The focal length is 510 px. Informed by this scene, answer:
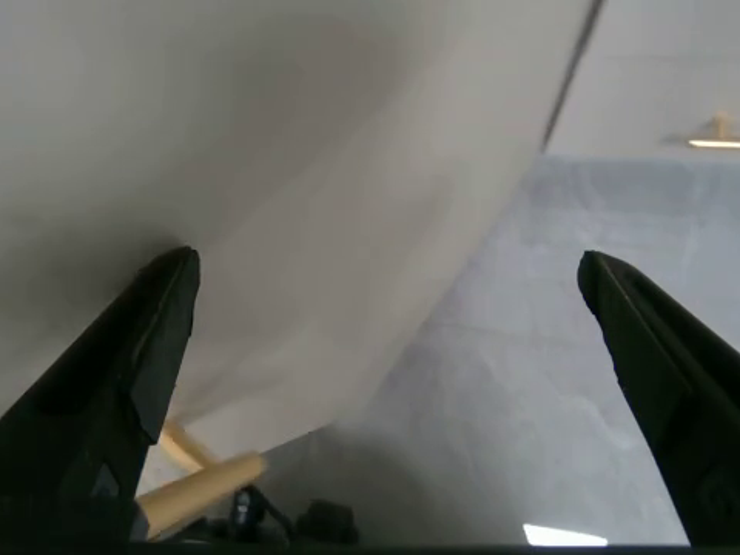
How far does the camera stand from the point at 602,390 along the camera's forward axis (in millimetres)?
697

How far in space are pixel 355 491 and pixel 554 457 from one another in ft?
0.938

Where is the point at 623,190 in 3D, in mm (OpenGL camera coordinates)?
(365, 126, -737)

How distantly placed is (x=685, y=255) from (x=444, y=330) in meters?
0.346

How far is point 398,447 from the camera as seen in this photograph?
0.738 meters

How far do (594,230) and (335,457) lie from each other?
0.505 m

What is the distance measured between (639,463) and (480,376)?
0.230m

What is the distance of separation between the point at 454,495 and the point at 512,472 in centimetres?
8.8

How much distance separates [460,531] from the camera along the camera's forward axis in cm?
70.8

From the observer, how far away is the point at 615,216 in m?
0.732

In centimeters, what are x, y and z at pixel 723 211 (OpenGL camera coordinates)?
(48.4, 9.0, -70.1)

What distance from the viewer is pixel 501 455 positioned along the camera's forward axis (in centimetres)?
70.9

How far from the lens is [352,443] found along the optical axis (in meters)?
0.753

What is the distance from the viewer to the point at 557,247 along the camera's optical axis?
2.435ft

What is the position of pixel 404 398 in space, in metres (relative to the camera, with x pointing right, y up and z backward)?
(0.049, -0.180, -0.748)

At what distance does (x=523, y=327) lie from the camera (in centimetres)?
73.3

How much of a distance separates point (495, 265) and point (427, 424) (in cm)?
25.4

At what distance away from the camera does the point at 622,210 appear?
731 millimetres
